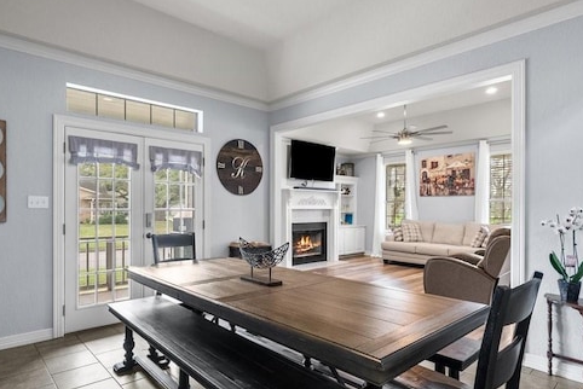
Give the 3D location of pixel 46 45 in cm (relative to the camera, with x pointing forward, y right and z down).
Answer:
(330, -233, -142)

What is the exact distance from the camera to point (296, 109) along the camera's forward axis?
5.02 metres

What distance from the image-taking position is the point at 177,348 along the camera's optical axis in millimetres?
1892

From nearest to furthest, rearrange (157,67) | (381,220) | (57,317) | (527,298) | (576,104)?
(527,298) → (576,104) → (57,317) → (157,67) → (381,220)

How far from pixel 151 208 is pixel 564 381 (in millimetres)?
4086

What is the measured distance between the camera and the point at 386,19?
3528mm

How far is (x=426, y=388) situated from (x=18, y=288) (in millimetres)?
3483

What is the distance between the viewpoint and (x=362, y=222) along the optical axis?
905cm

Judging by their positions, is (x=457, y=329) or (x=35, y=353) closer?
(x=457, y=329)

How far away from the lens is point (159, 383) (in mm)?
2420

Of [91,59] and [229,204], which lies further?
[229,204]

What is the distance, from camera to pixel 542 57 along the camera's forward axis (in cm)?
294

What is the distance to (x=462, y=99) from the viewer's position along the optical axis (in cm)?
648

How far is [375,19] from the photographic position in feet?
11.8

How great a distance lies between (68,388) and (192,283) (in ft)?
4.26

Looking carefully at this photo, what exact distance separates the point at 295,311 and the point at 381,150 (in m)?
7.44

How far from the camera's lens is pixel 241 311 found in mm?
1570

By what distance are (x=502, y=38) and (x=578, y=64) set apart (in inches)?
24.8

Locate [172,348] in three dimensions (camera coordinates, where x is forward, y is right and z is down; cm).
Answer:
(189, -66, 85)

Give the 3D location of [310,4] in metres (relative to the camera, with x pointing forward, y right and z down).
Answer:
(3.63, 0.18, -1.93)

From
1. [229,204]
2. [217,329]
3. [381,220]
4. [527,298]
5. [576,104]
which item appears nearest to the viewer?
[527,298]

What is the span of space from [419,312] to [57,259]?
3.36 m

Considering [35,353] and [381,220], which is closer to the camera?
[35,353]
